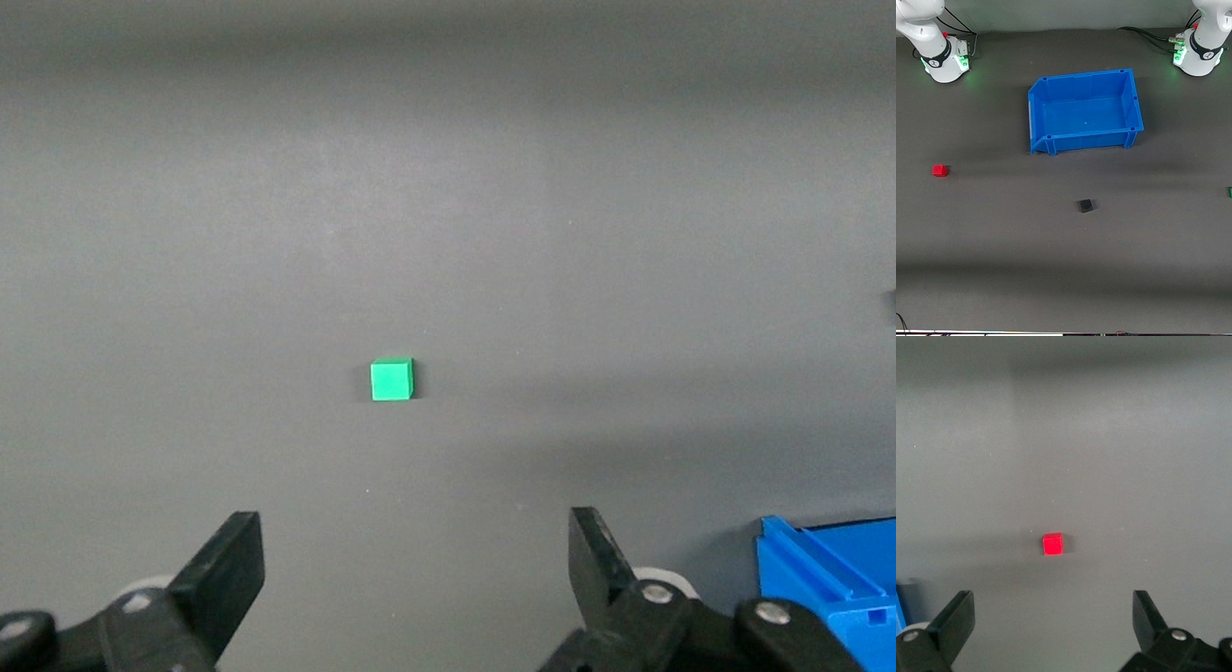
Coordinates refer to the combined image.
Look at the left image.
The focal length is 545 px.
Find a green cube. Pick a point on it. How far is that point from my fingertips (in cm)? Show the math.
Where the fingertips would meet: at (418, 547), depth ~ 16.4 cm
Green cube: at (390, 379), depth ~ 52.8 cm
Forward = object depth - fingertip depth = 52.8 - 16.4 = 36.4 cm
Right of the fingertips ~ -5.0 cm
Down from the fingertips ~ -2.5 cm
Total distance = sqrt(forward**2 + right**2 + down**2) = sqrt(36.4**2 + (-5.0)**2 + (-2.5)**2) = 36.8 cm
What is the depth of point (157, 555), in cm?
58.3
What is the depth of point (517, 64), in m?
0.51
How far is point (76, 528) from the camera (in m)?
0.58
